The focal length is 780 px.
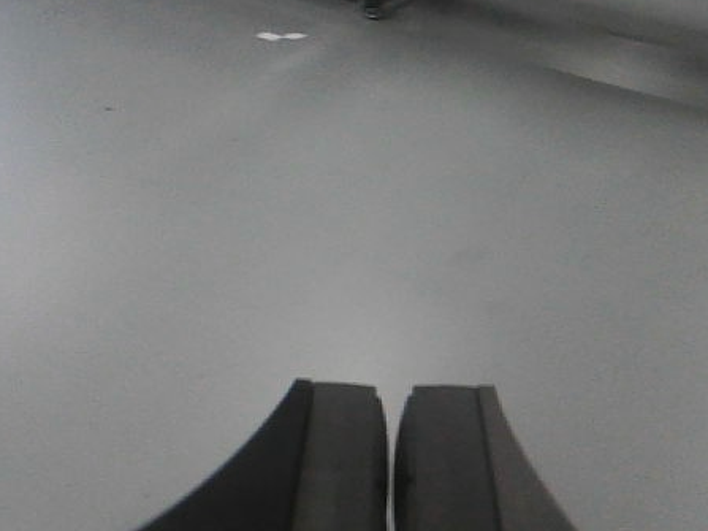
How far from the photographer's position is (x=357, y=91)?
2.194m

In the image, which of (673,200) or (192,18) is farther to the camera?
(192,18)

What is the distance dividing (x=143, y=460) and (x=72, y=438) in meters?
0.118

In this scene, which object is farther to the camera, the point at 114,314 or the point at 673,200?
the point at 673,200

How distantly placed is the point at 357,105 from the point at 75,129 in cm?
72.2

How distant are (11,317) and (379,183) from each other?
2.760 feet

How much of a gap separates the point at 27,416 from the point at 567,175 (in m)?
1.329

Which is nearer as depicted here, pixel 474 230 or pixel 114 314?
pixel 114 314

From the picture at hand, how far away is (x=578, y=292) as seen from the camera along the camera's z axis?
157.2 cm

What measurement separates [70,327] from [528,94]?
1.457 m

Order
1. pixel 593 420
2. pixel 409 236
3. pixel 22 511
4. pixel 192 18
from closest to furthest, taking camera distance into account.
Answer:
pixel 22 511
pixel 593 420
pixel 409 236
pixel 192 18

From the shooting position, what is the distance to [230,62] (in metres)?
2.264

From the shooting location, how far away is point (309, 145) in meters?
1.945

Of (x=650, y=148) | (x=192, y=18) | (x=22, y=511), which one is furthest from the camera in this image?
(x=192, y=18)

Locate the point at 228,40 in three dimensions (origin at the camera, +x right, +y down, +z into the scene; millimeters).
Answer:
(-379, -684, 2381)

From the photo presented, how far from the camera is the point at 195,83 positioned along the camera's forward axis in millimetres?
2149

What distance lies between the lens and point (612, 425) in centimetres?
130.6

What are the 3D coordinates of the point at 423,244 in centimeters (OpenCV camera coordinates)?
(14.9, -4.4, 166.0)

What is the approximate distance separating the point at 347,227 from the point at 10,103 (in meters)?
0.945

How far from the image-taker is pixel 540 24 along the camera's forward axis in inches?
104.89

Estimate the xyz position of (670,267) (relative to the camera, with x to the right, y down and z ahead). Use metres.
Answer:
(0.676, 0.003, 1.659)

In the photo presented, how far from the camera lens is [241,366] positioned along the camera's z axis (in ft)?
4.394

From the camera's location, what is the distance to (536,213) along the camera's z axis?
5.859 ft
